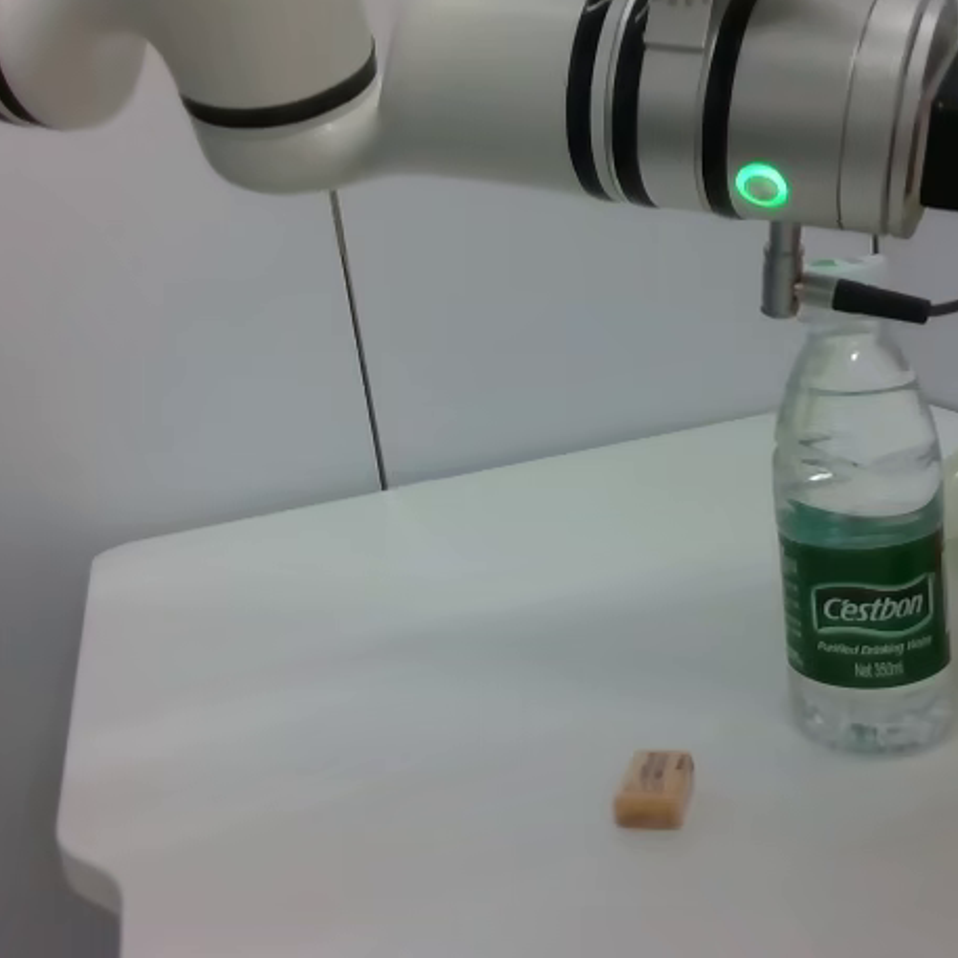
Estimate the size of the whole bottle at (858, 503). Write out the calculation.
True size ≈ 15.5 cm
Opposite edges: (850, 323), (870, 751)
Apparent size = √((870 - 850)² + (751 - 323)²) = 428 px
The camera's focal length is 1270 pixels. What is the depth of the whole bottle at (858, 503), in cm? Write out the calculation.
Distance = focal length × true size / apparent size = 1270 × 15.5 / 428 = 46.0 cm
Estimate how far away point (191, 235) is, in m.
0.825
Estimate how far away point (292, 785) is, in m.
0.496
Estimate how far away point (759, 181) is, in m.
0.360
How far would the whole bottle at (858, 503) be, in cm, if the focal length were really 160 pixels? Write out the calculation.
Distance = focal length × true size / apparent size = 160 × 15.5 / 428 = 5.8 cm
